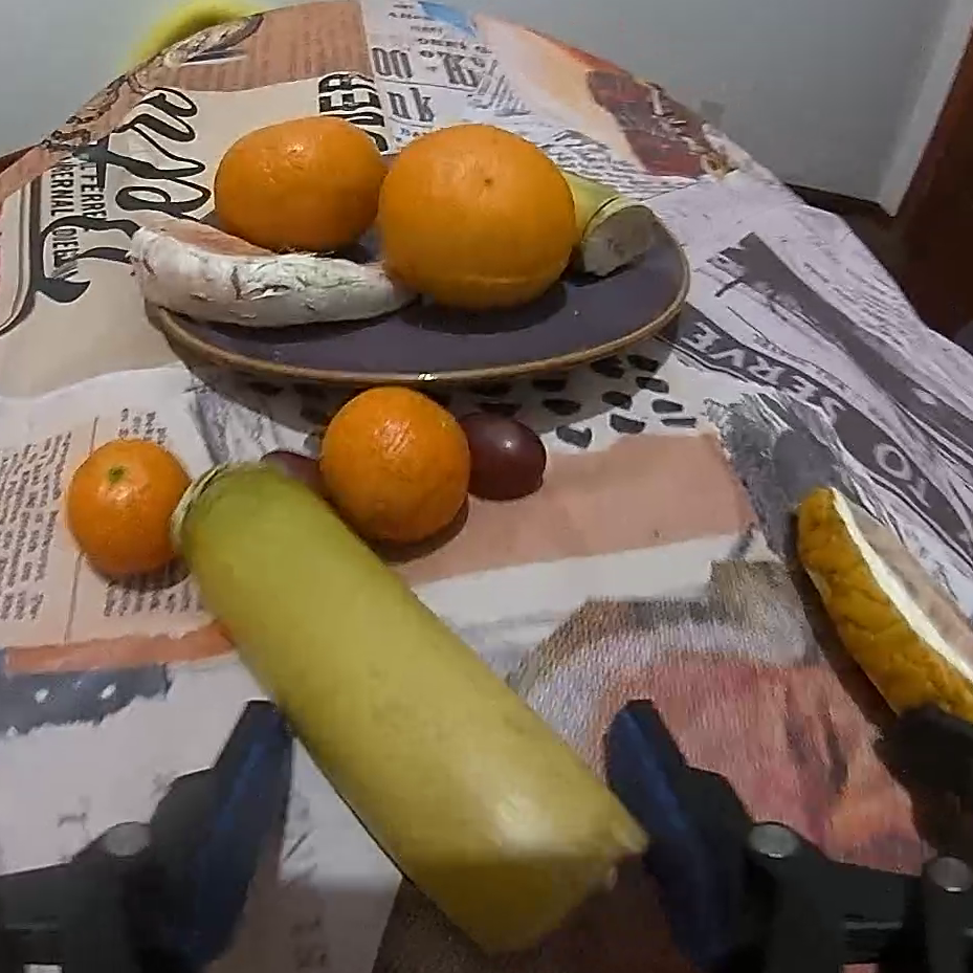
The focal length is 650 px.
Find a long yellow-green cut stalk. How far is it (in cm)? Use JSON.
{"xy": [471, 793], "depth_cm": 8.8}
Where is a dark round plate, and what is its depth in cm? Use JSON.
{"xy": [588, 316], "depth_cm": 19.9}
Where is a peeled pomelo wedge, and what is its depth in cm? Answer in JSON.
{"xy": [913, 642], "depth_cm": 11.7}
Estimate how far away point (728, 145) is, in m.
0.445
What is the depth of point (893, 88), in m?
1.261
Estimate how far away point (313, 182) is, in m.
0.196
